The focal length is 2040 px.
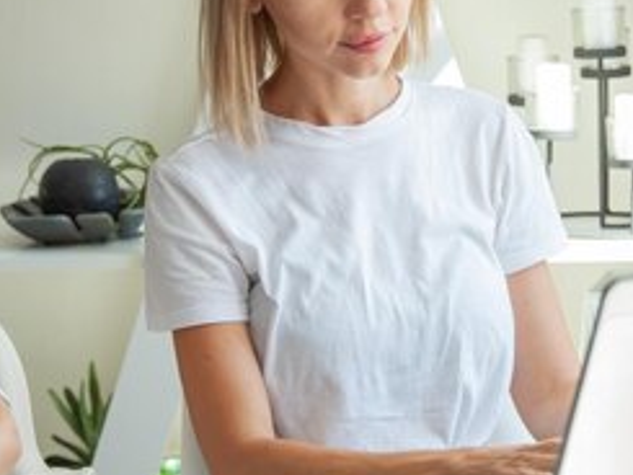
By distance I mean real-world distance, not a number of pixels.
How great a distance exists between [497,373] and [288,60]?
1.17 ft

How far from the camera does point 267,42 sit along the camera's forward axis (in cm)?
196

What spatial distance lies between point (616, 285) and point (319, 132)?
2.64ft

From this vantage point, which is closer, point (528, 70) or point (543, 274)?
point (543, 274)

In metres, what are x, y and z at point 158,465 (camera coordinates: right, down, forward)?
(-0.22, 0.32, 2.84)

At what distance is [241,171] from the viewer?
190cm

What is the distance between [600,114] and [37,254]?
0.83 m

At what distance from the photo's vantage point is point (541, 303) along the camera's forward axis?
1.99m

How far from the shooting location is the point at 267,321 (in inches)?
73.4

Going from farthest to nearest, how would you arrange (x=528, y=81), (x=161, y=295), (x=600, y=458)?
(x=528, y=81)
(x=161, y=295)
(x=600, y=458)

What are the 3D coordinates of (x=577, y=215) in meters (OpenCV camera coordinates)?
(0.39, -0.03, 3.01)

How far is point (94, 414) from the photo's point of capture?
10.3 ft

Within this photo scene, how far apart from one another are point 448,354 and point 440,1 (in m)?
1.29

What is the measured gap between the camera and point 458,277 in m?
1.90

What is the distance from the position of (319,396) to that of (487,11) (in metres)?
1.35

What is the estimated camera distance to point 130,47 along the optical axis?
3.17 meters

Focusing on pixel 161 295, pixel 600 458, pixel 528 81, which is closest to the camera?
pixel 600 458

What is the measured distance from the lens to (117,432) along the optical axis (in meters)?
2.85

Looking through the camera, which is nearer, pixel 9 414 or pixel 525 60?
pixel 9 414

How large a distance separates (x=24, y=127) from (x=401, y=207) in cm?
140

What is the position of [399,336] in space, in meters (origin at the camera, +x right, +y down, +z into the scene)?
(0.08, 0.09, 1.87)

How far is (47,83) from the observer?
10.4 feet

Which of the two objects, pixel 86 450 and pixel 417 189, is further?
pixel 86 450
